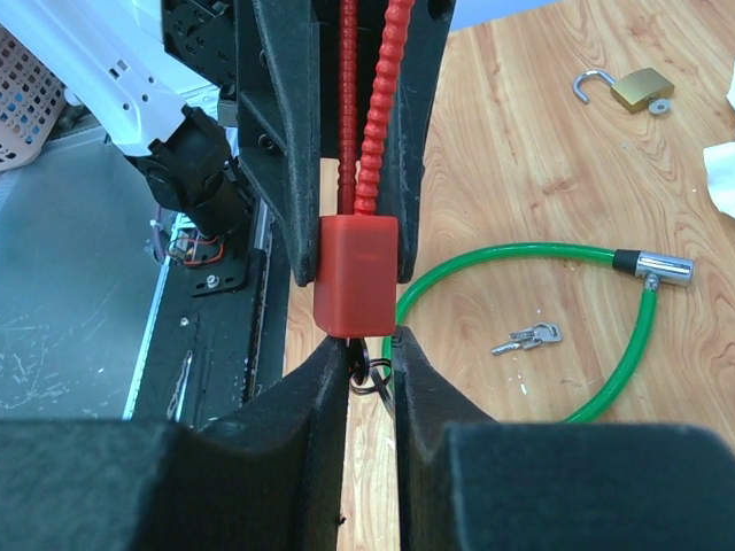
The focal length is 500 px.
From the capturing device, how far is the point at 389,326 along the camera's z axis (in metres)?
0.125

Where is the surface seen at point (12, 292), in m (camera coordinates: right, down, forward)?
(-0.457, 0.021, 0.657)

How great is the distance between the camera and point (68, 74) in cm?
40.6

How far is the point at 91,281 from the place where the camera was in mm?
618

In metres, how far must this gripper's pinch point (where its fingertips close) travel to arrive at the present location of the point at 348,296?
0.031

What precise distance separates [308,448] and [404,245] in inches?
2.69

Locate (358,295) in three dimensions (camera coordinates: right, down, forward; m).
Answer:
(-0.002, 0.005, 0.122)

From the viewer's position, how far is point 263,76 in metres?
0.168

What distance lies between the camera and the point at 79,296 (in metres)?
0.610

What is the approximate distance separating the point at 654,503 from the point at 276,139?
15.0cm

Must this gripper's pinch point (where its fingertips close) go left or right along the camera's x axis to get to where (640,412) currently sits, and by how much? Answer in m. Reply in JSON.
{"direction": "right", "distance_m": 0.196}

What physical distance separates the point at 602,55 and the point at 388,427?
1.591ft

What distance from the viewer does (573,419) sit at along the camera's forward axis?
352 millimetres

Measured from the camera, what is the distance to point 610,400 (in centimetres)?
34.9

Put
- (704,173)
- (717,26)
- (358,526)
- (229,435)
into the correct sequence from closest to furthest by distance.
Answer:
(229,435)
(358,526)
(704,173)
(717,26)

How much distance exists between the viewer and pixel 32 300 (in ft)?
2.085

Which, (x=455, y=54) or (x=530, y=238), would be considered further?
(x=455, y=54)

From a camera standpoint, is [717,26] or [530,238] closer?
[530,238]

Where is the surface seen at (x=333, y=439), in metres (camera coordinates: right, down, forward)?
(-0.006, 0.031, 0.096)

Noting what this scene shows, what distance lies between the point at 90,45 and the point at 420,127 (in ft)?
1.232

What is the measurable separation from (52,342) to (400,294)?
0.410 m

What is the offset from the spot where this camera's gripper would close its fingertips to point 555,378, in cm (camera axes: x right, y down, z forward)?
(14.5, 6.2, 23.0)

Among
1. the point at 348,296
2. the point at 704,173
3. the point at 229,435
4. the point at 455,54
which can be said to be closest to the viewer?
the point at 229,435

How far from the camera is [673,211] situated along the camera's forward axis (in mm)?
423

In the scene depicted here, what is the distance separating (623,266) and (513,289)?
0.091 m

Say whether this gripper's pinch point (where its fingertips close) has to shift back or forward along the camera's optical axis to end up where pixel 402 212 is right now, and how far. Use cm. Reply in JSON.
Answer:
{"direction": "back", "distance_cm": 2.0}

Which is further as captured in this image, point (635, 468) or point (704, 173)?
point (704, 173)
